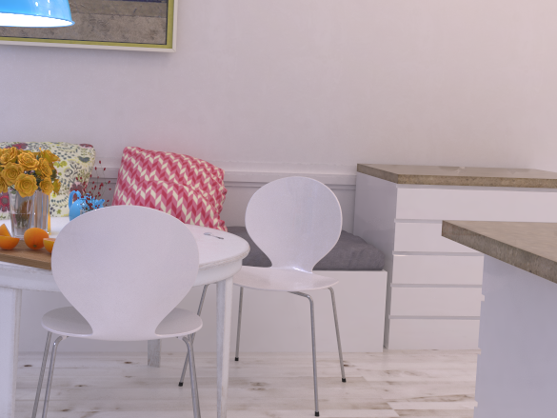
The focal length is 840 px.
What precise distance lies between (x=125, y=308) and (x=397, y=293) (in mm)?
1935

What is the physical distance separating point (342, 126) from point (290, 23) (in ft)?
2.06

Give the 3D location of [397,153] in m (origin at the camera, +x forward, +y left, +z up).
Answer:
(4.75, -0.66, 0.31)

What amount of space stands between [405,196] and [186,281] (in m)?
1.77

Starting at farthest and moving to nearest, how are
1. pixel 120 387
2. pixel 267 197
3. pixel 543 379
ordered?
pixel 267 197
pixel 120 387
pixel 543 379

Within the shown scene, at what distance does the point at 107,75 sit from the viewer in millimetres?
4369

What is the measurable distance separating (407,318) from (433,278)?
0.23m

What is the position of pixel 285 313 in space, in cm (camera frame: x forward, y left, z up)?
(396, -3, -48)

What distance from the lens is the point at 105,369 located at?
3565 millimetres

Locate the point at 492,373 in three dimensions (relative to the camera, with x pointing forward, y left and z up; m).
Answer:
(2.42, -0.59, -0.45)

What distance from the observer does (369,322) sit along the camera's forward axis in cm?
405

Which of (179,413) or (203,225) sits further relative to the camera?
(203,225)

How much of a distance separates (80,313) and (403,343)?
207 cm

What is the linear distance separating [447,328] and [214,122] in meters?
1.59

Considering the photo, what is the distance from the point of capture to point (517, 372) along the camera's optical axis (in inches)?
89.8

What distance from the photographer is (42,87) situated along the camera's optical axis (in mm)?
4309

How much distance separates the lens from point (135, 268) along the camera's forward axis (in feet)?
8.01

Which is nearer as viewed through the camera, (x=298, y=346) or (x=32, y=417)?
(x=32, y=417)

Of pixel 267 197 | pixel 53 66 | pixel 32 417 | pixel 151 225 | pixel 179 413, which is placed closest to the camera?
pixel 151 225

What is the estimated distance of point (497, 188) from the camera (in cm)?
417

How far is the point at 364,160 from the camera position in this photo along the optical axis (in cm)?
472

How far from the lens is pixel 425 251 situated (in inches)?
163
